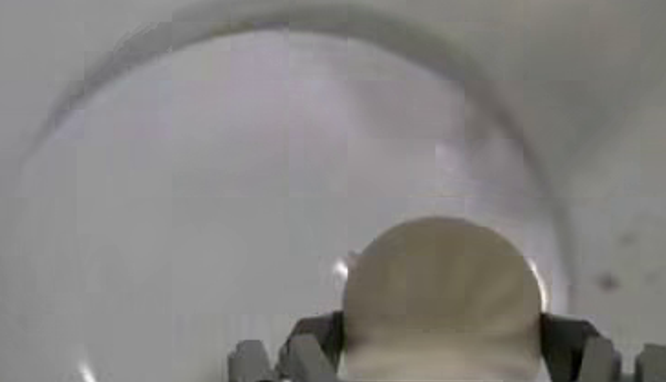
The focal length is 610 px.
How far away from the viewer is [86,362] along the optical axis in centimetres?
34.9

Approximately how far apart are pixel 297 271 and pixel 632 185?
21.7cm

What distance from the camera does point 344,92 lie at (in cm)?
32.7

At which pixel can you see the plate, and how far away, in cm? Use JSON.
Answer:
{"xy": [152, 251], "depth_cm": 34.4}

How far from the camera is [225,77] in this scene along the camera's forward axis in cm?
32.0

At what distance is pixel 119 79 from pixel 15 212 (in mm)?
86

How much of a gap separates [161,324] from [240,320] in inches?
1.66

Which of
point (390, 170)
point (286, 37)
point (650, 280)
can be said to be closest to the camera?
point (286, 37)

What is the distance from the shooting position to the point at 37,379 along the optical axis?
13.61 inches

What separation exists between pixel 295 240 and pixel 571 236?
17.3 cm

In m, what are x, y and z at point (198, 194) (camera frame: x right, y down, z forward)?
(-0.072, 0.002, 0.342)

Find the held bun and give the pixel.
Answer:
(441, 297)

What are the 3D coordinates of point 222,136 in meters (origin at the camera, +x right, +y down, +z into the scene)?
(-0.058, -0.029, 0.334)

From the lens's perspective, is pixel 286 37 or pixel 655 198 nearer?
pixel 286 37

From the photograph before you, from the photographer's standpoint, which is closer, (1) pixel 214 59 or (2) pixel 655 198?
(1) pixel 214 59

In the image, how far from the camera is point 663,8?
354 millimetres

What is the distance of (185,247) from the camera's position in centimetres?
34.6

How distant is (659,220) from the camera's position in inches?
14.67

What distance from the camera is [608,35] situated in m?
0.354
